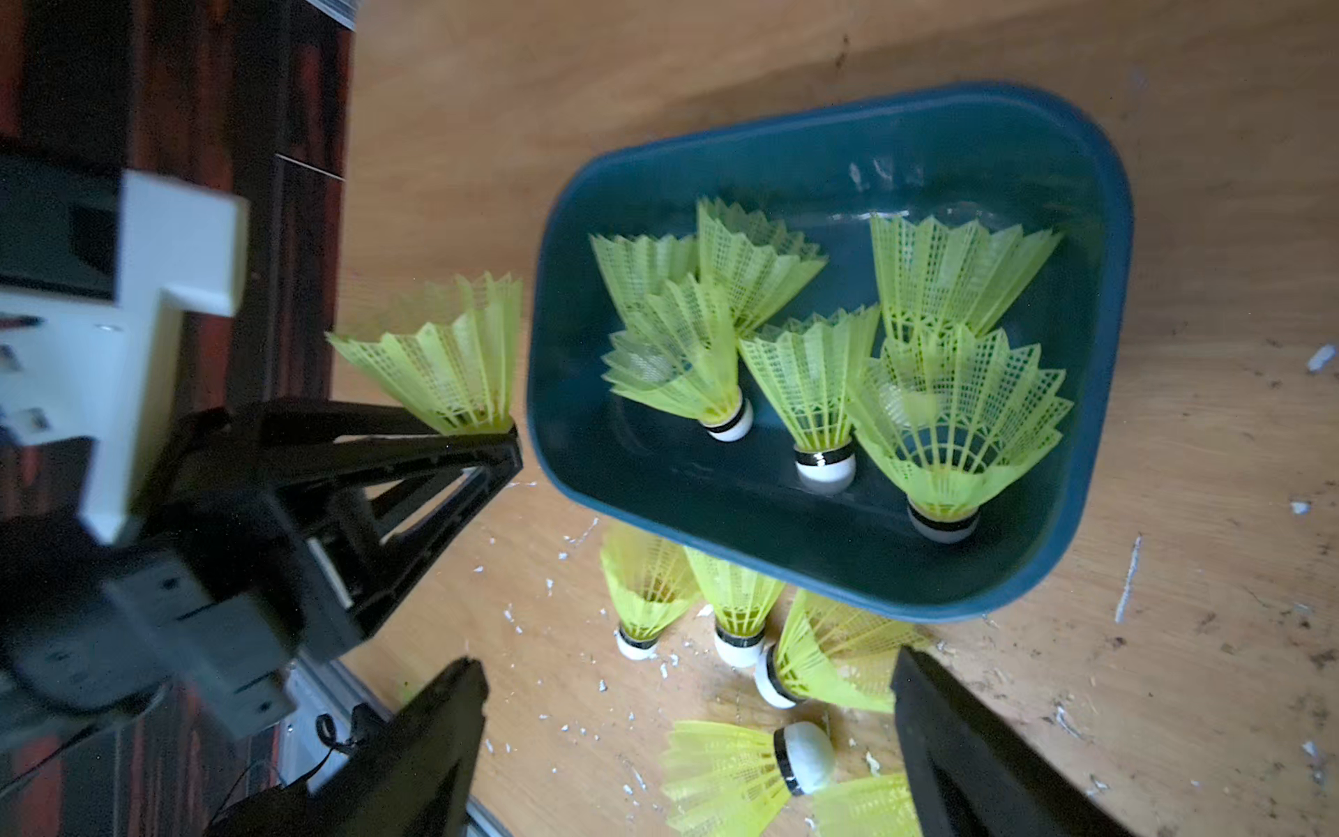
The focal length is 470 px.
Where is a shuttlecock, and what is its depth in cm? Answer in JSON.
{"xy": [806, 358], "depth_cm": 18.5}
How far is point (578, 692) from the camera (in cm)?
32.5
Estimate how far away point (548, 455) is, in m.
0.252
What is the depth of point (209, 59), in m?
0.486
